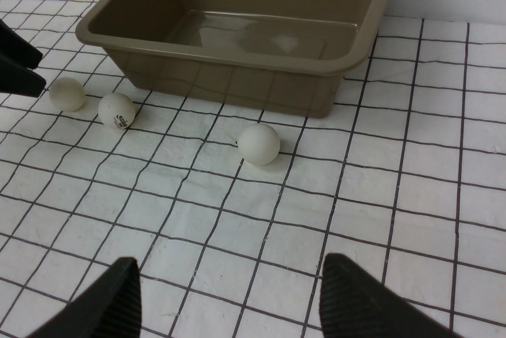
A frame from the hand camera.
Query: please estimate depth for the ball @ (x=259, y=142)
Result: 39.0 centimetres
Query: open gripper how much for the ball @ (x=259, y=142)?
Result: 3.9 centimetres
